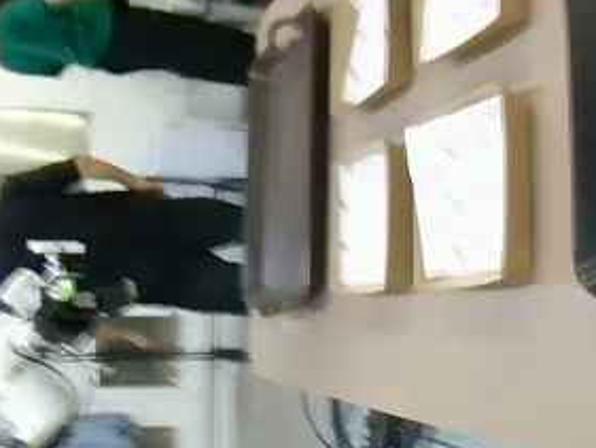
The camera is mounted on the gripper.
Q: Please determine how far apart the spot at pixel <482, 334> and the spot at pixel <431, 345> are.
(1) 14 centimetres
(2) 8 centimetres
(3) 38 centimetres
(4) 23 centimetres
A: (2) 8 centimetres
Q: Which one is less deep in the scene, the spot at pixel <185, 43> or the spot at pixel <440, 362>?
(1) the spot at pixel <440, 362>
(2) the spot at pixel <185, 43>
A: (1) the spot at pixel <440, 362>
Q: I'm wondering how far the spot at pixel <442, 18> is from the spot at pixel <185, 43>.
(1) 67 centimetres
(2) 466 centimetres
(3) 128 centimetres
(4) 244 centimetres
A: (4) 244 centimetres
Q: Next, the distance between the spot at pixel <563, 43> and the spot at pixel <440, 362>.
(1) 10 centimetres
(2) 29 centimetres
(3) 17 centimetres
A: (2) 29 centimetres
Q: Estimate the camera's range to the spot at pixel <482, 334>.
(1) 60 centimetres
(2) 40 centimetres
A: (1) 60 centimetres
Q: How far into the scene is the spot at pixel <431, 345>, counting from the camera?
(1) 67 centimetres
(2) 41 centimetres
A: (1) 67 centimetres
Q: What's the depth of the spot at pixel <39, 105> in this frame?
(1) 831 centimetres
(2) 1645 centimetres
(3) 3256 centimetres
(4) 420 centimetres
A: (4) 420 centimetres
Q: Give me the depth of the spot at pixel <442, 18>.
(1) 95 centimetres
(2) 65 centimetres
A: (2) 65 centimetres
